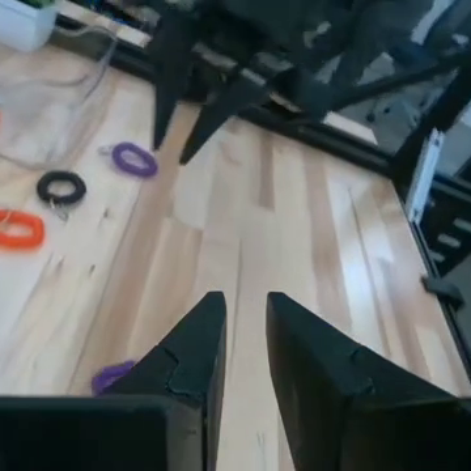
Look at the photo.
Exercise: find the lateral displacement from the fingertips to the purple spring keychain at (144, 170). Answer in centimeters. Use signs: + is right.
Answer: -9.0
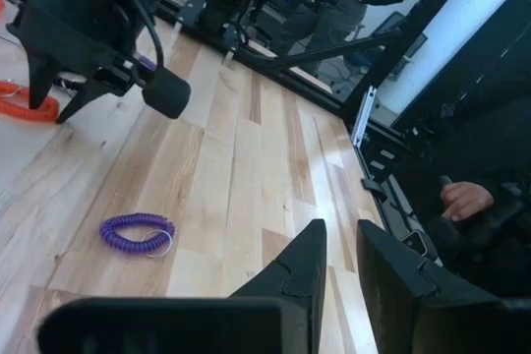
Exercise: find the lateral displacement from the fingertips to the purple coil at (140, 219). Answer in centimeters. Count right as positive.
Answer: -16.9
